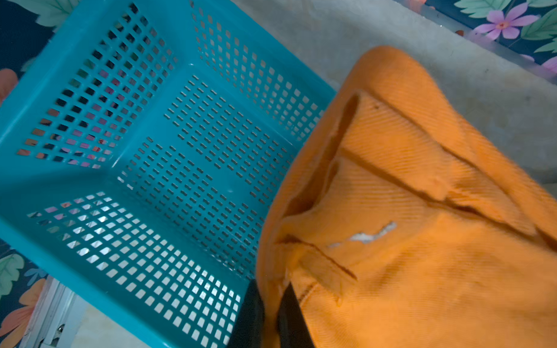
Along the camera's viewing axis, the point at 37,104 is 6.3 in out.
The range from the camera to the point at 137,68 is 8.8 in.
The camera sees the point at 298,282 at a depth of 5.0 in.
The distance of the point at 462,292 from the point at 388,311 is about 1.8 in.
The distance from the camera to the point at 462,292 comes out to 4.9 in.
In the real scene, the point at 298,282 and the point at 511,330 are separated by 5.0 in, point to point.
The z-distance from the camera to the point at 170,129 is 10.6 in.
